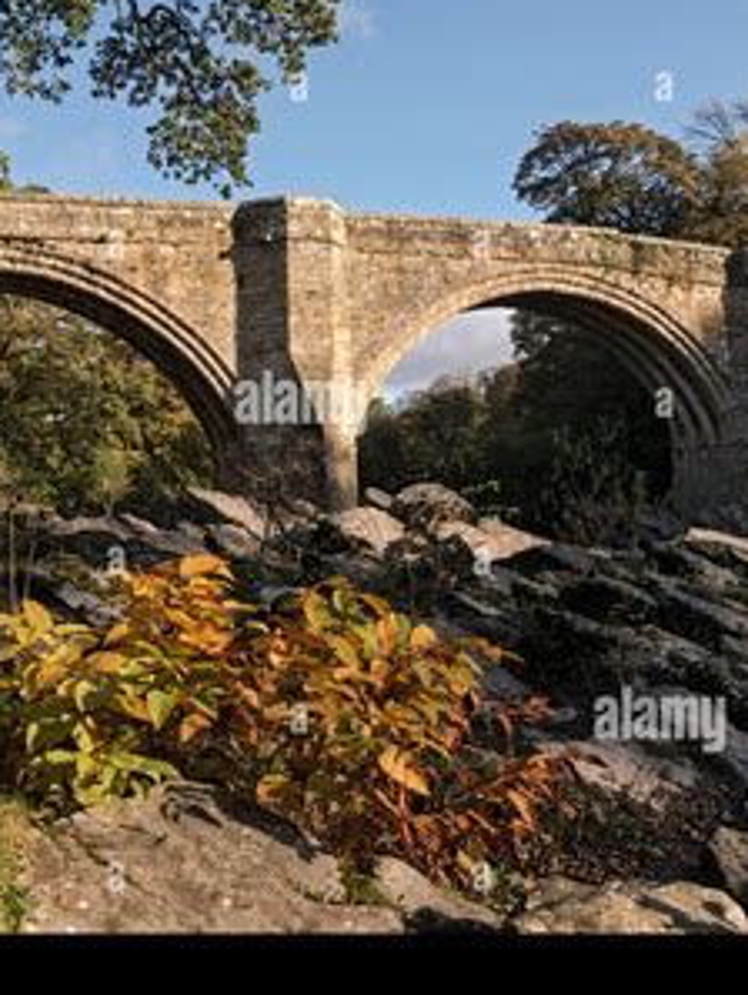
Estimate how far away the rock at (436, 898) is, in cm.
361.5
